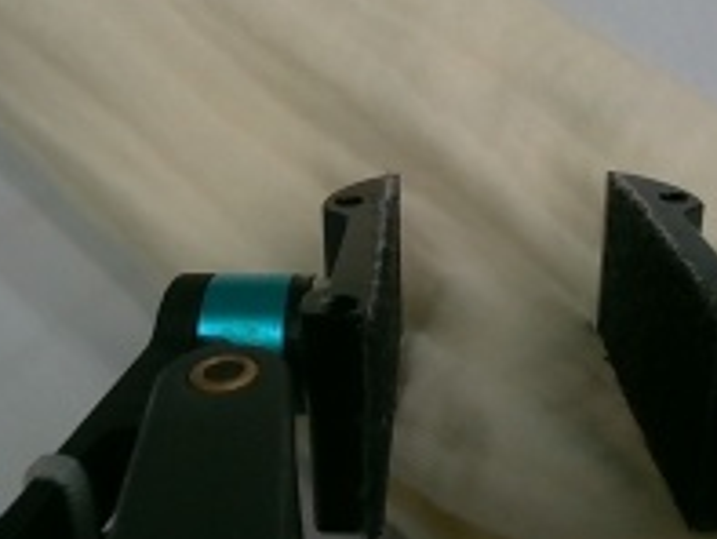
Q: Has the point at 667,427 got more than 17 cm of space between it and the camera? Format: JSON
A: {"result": false}
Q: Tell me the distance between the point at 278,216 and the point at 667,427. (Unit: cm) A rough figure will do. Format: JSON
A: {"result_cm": 5}
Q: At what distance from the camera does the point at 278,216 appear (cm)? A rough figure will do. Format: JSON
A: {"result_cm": 10}
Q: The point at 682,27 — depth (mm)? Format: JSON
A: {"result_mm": 147}
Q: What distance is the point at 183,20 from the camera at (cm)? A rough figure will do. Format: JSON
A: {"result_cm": 14}
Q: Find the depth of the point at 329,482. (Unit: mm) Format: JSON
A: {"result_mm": 75}
